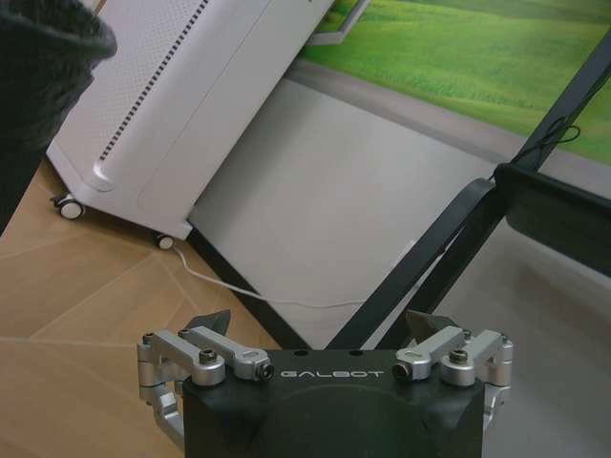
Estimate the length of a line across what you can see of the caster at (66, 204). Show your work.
Actual size ~ 6.3 cm
Edge pixels: (58, 196), (78, 216)
Size in pixels = sqrt((78 - 58)**2 + (216 - 196)**2) = 28 px
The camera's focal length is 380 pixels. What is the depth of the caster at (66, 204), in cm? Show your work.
Depth = focal length * actual size / size in pixels = 380 * 6.3 / 28 = 85.5 cm
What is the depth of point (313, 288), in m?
1.029
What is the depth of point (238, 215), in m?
1.266
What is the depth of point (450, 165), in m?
0.931
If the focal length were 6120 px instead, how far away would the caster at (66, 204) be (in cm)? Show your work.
Depth = focal length * actual size / size in pixels = 6120 * 6.3 / 28 = 1377.0 cm
